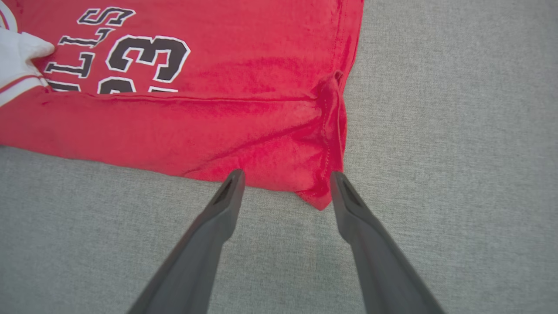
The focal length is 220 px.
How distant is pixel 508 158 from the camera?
0.490 ft

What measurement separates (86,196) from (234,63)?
0.537 ft

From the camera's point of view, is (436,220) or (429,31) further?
(429,31)

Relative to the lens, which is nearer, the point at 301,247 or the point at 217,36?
the point at 301,247

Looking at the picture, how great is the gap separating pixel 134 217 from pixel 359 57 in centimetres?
22.0

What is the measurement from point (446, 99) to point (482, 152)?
0.047 metres

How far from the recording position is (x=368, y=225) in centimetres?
7.4

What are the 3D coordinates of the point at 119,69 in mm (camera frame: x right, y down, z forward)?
(-142, -78, 188)

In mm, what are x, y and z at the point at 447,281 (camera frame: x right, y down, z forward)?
(113, 84, 139)

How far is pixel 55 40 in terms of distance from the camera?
0.673 ft

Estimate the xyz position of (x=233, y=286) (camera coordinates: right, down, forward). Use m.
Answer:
(-0.032, 0.092, 0.149)

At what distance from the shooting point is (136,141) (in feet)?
0.550

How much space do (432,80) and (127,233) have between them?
10.48 inches

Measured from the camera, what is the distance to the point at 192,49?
0.186m

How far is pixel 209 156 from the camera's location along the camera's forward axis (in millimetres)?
161

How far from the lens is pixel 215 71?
0.178 metres

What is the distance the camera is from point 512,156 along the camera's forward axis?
0.490ft

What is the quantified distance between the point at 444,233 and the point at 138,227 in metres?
0.222

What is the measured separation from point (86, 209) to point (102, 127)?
0.223ft

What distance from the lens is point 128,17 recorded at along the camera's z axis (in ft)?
0.673
